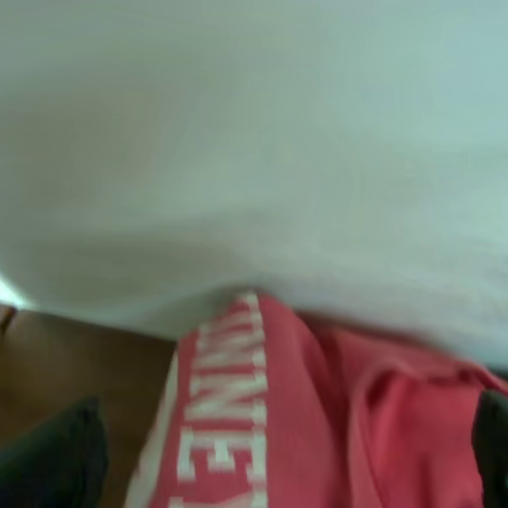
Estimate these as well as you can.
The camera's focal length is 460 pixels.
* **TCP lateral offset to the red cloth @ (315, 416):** Right 12 millimetres
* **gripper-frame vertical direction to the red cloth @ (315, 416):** Down
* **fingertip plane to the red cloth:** 105 millimetres
